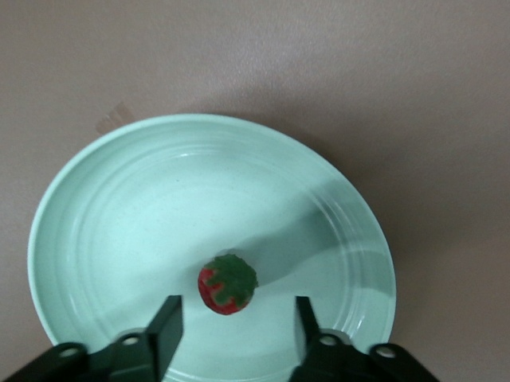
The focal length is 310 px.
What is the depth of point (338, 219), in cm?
15.7
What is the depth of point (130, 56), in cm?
15.6
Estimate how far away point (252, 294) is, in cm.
16.9
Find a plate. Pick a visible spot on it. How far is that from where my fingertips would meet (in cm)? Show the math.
Where the fingertips would meet: pixel (238, 311), depth ≈ 16.4 cm
Plate: pixel (160, 208), depth ≈ 17.2 cm
Forward = object depth - fingertip depth = 17.2 - 16.4 = 0.8 cm
Right of the fingertips ≈ -4.4 cm
Down from the fingertips ≈ -5.5 cm
Total distance = √(forward² + right² + down²) = √(0.8² + (-4.4)² + (-5.5)²) = 7.1 cm
